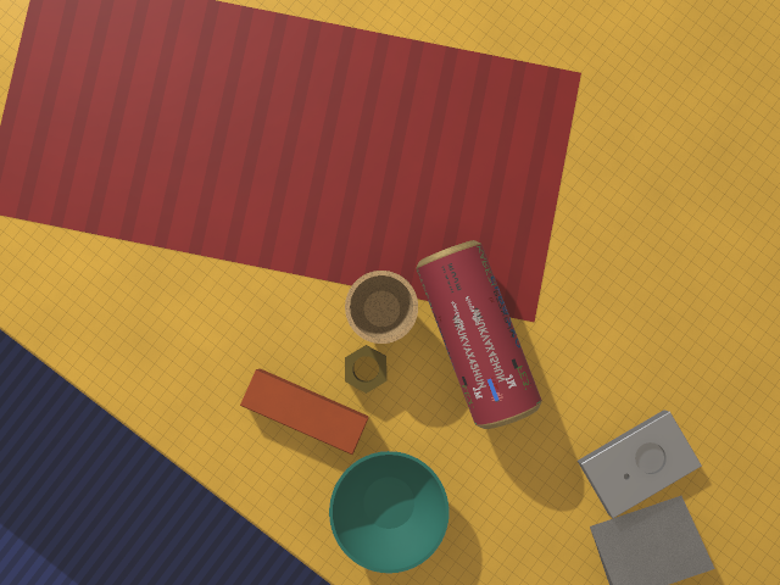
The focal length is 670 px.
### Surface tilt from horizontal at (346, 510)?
46 degrees

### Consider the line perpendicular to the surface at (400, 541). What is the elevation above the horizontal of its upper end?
48 degrees

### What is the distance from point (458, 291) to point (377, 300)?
7.6 cm

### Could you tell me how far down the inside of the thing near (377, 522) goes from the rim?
2.6 cm

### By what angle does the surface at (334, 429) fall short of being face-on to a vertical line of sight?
0 degrees

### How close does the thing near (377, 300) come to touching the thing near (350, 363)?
1.0 cm

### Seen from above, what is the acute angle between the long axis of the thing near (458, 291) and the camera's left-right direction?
69 degrees

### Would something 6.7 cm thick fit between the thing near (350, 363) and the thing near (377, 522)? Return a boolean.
false

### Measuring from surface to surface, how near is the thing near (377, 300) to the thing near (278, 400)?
5.9 cm

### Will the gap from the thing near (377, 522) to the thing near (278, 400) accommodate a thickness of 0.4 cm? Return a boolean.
true

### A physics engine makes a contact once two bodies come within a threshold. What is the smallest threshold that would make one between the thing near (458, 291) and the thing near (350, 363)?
4.5 cm

